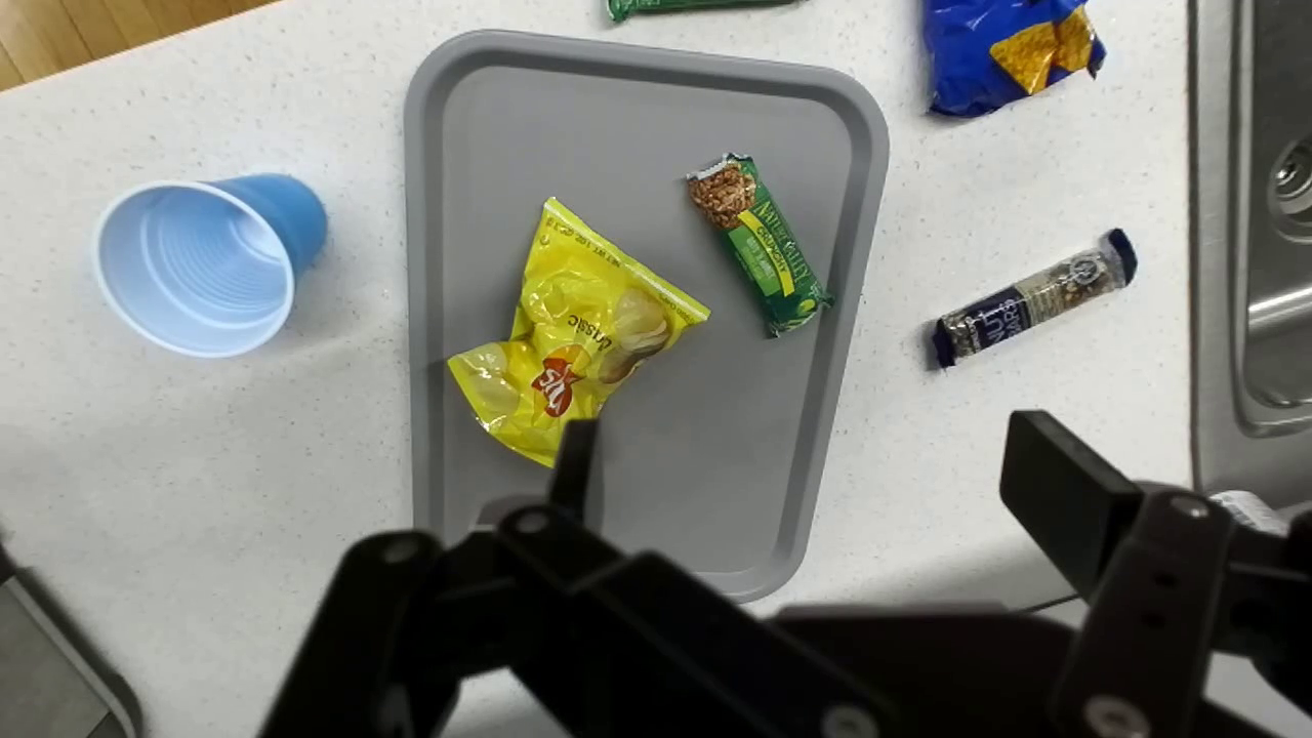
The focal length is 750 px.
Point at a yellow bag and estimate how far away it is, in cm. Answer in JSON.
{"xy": [576, 327], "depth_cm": 47.1}
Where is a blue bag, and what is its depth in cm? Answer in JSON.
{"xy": [984, 54], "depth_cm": 43.8}
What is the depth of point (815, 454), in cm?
56.9
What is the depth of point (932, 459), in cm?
60.0
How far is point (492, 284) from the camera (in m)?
0.507
